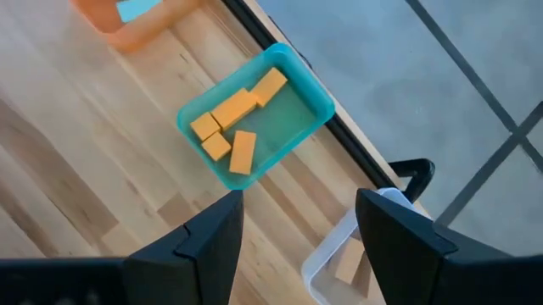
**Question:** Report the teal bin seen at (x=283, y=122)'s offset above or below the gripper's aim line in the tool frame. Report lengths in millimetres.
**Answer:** Move 51 millimetres down.

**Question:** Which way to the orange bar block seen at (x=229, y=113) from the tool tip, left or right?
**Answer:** Left!

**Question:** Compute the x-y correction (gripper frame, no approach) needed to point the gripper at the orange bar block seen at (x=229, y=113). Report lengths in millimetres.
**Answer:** Go 78 millimetres left and 28 millimetres down.

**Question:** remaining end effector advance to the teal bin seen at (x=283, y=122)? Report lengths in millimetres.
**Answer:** Roughly 327 millimetres ahead of the tips.

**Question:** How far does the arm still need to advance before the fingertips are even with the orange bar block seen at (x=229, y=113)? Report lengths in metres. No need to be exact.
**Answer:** Roughly 0.29 metres ahead of the tips.

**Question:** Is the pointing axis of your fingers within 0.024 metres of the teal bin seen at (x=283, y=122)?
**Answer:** no

